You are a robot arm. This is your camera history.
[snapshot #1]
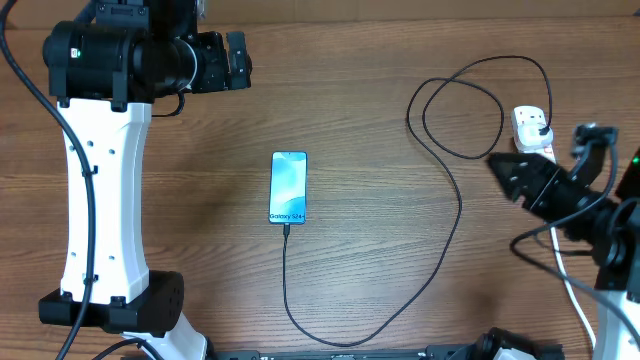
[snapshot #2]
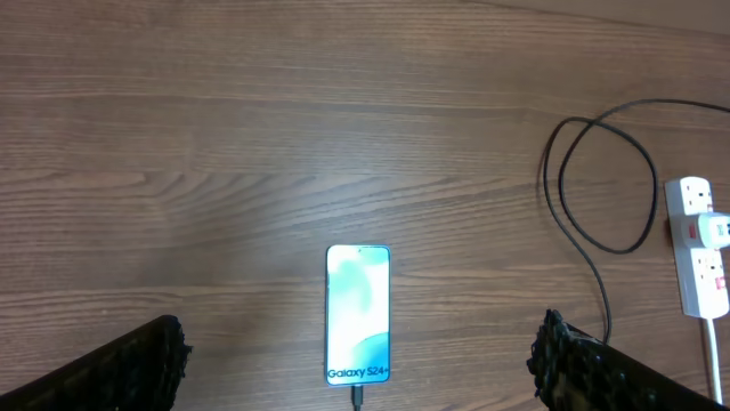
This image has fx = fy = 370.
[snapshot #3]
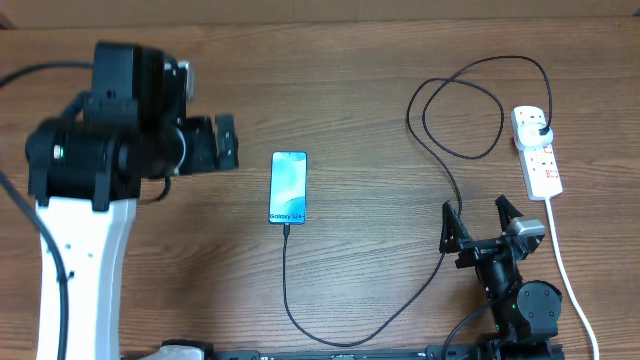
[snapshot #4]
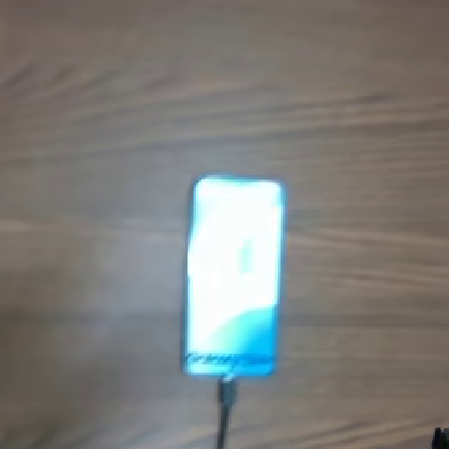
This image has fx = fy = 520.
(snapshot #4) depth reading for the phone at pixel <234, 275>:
41 centimetres.
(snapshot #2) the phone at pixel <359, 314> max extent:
16 centimetres.
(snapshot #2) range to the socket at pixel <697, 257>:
54 centimetres.
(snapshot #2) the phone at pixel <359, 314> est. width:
8 centimetres.
